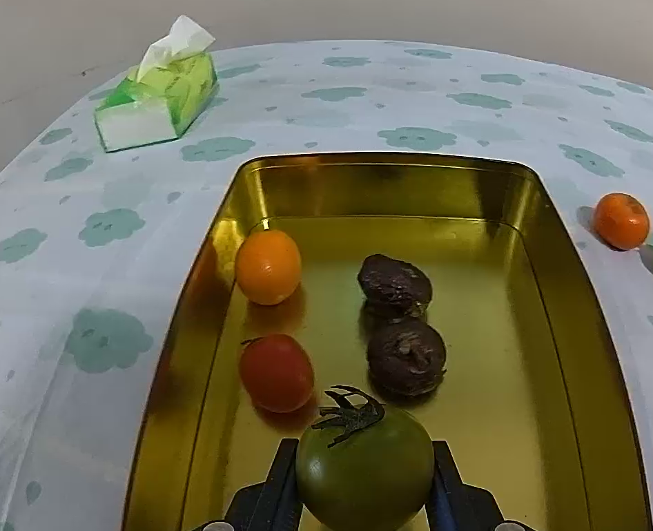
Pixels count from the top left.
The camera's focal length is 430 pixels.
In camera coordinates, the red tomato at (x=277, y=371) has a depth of 17cm.
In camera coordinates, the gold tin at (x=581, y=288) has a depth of 17cm.
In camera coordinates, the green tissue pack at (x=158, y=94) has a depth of 37cm.
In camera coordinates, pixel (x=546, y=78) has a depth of 50cm.
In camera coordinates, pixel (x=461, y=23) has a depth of 71cm.
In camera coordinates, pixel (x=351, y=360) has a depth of 20cm.
